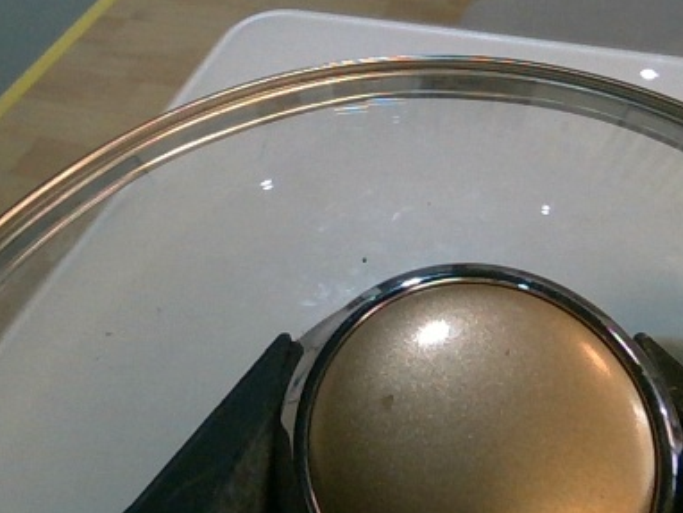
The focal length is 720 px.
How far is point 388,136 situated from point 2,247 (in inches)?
3.85

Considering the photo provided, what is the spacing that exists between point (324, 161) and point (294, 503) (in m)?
0.129

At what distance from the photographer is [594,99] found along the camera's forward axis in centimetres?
17.9

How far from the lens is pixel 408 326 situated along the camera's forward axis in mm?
84

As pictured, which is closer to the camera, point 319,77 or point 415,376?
point 415,376

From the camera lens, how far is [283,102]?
192mm

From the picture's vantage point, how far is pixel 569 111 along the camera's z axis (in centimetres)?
18.1

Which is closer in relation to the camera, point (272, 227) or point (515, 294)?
point (515, 294)

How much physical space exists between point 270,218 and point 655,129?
102 millimetres

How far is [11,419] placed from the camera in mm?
167

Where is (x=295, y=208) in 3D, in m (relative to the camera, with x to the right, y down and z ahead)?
(-0.012, -0.013, 0.194)

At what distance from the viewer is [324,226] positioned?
7.72 inches

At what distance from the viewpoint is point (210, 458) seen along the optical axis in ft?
0.239

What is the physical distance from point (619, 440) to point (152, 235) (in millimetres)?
137

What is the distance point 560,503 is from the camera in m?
0.071

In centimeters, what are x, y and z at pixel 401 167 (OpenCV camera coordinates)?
(1.6, -2.4, 19.3)

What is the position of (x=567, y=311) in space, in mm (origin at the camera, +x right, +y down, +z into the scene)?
(27, 7, 84)

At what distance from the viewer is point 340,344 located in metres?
0.082

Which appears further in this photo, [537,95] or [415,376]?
[537,95]

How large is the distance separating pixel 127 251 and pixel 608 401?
0.135 meters

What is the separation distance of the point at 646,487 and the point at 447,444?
0.067 feet
